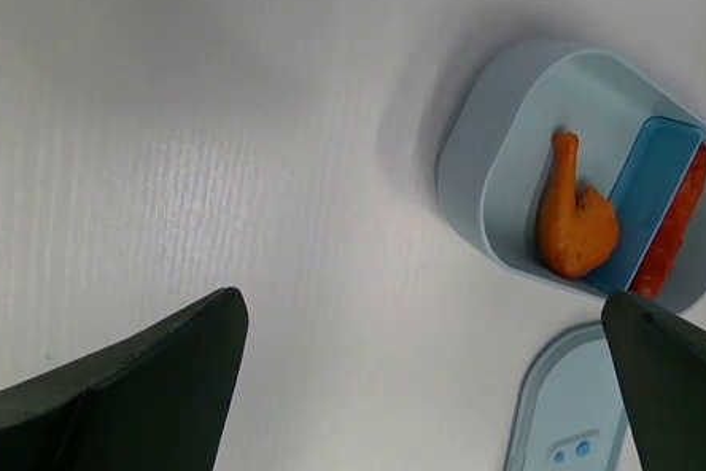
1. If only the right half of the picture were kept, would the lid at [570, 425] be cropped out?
No.
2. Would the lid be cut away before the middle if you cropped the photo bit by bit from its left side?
No.
